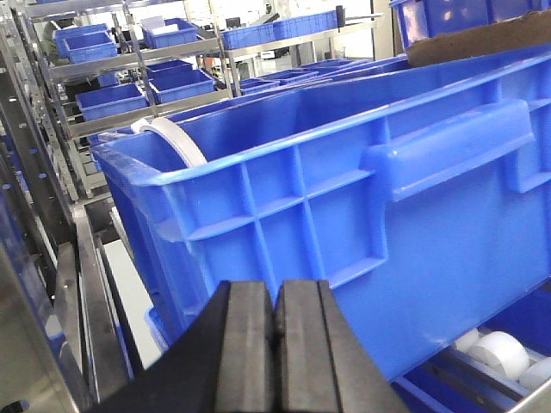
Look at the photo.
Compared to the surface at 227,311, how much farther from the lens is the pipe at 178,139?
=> Around 0.402 meters, I think.
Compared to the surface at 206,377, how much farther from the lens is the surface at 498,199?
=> Around 0.204 meters, I think.
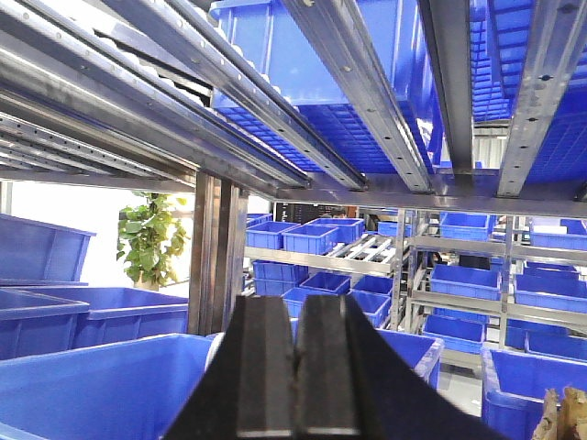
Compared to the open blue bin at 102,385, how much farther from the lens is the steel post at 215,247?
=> Around 0.431 meters, I think.
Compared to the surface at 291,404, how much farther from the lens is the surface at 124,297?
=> Around 1.198 meters, I think.
